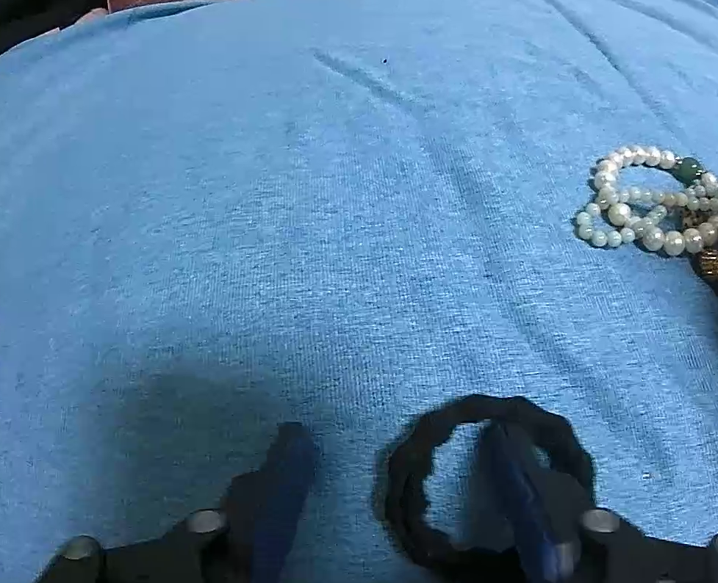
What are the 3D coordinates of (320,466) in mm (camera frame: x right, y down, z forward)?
(-11, 48, 117)

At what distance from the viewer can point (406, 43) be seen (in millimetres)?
248

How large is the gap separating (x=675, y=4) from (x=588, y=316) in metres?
0.445

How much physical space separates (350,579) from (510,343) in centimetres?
8.4

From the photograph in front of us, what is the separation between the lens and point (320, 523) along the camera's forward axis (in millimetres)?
108

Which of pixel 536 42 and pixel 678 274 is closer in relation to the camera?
pixel 678 274

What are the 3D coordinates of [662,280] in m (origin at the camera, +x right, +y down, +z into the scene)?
(0.112, -0.006, 0.141)

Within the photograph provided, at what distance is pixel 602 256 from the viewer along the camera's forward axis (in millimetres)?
149

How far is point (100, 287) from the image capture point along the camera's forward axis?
16.0cm

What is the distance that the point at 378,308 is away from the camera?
0.144 meters

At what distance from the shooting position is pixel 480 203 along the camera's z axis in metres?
0.167

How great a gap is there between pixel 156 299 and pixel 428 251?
0.099m

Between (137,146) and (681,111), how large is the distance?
0.308 meters

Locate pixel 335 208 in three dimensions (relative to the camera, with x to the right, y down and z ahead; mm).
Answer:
(-9, -32, 171)

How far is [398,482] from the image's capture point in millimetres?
112

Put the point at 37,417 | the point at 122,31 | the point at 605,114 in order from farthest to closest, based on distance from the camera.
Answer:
the point at 122,31
the point at 605,114
the point at 37,417

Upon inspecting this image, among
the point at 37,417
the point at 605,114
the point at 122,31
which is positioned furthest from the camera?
the point at 122,31

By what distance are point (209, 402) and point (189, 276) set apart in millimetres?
51

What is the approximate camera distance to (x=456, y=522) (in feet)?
0.344

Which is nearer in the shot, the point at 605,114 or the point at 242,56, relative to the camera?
the point at 605,114

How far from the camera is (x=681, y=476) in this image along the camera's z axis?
0.331 feet

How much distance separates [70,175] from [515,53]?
0.266 metres

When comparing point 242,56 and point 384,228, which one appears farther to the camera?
point 242,56
